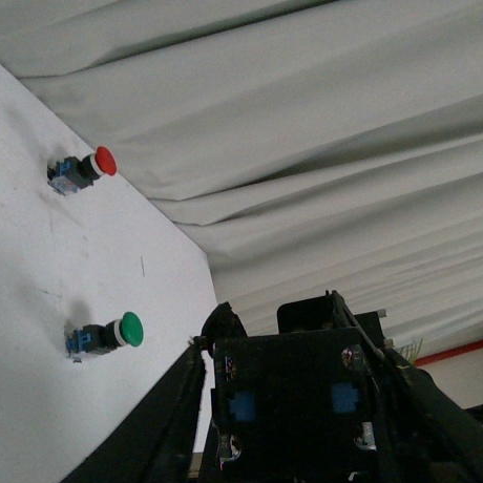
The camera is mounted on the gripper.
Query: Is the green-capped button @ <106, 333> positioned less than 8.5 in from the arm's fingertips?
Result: no
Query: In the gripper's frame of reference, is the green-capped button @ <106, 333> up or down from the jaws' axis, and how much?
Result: down by 8.6 in
